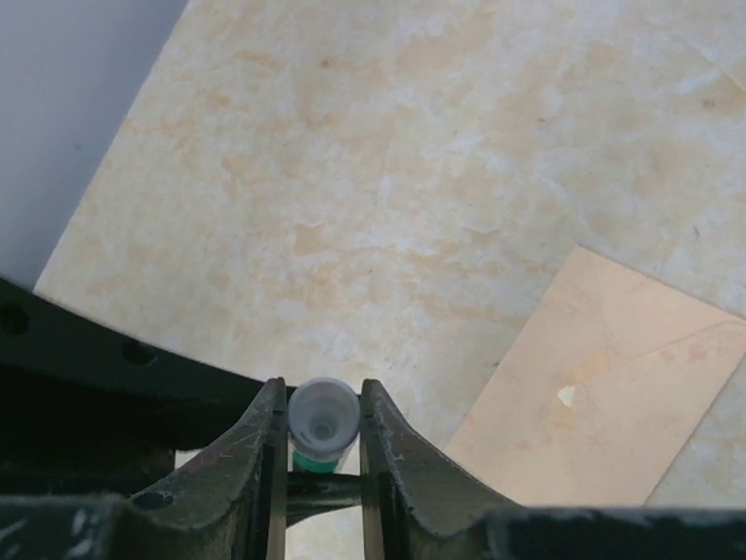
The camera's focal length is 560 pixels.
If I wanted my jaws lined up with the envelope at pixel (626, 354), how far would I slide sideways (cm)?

Right 17.5 centimeters

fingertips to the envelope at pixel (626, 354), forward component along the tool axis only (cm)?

Around 11.7 centimeters

